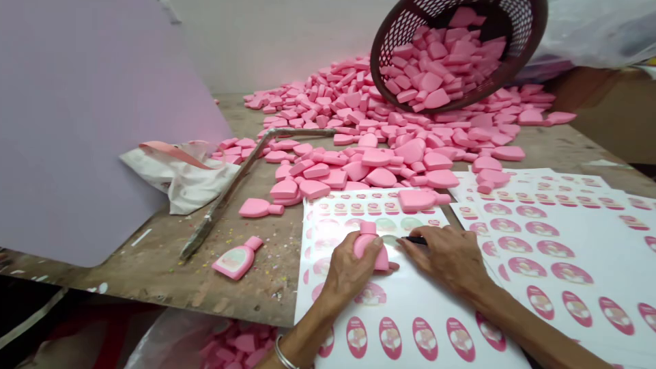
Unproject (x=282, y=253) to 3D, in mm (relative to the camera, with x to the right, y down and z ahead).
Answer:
(-83, 166, 381)

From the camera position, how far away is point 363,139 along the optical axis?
62.4cm

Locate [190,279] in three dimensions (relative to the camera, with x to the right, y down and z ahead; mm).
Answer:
(-236, 217, 353)

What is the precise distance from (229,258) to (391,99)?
0.68 metres

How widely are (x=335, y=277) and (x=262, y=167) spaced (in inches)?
17.80

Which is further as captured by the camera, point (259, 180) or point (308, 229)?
point (259, 180)

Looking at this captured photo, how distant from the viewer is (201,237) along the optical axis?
0.41m

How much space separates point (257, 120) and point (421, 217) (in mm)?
804

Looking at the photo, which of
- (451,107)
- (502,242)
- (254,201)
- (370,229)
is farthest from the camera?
(451,107)

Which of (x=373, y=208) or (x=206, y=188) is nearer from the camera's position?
(x=373, y=208)

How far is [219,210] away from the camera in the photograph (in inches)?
17.73

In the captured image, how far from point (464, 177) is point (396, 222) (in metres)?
0.25

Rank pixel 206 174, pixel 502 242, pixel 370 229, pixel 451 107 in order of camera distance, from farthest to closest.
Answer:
1. pixel 451 107
2. pixel 206 174
3. pixel 502 242
4. pixel 370 229

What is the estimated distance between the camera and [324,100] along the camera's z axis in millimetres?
807

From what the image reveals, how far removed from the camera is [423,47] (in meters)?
0.65

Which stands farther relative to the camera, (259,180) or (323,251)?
(259,180)

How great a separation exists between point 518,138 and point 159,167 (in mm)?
914

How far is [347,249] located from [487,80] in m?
0.76

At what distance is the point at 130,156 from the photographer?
39.5cm

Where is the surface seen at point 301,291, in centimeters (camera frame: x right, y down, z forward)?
(-3.9, 21.0, 30.8)

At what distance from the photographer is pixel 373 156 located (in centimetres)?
48.8

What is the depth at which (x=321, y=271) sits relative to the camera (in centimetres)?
32.8

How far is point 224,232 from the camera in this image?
42.9cm
